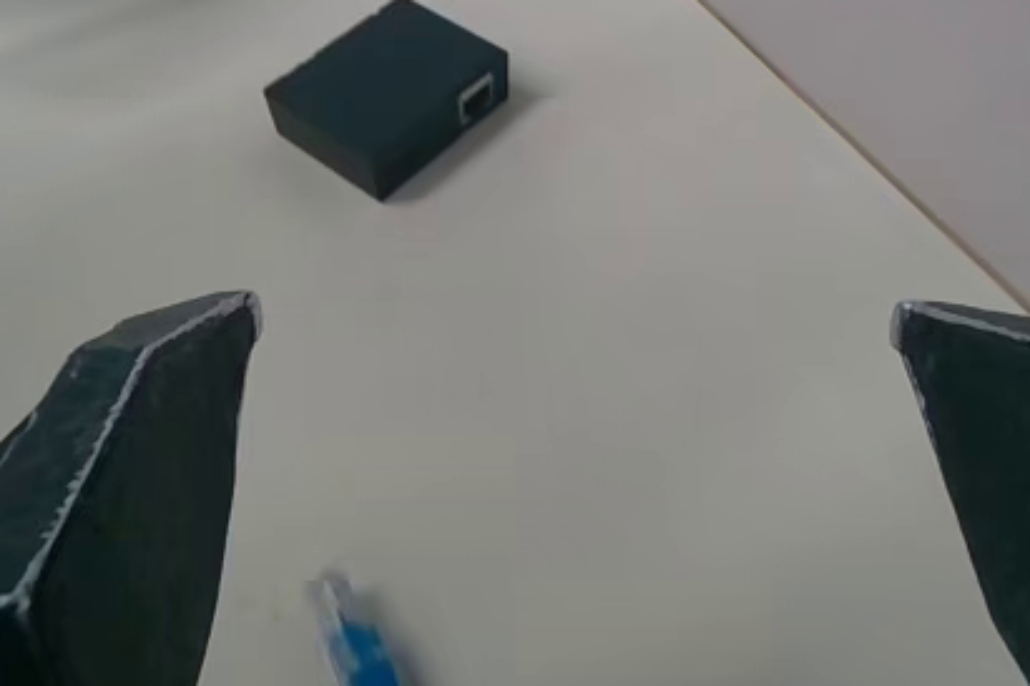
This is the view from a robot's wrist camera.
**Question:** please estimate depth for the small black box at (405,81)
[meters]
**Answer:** It's roughly 0.272m from the lens.

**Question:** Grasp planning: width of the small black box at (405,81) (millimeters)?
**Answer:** My estimate is 57mm.

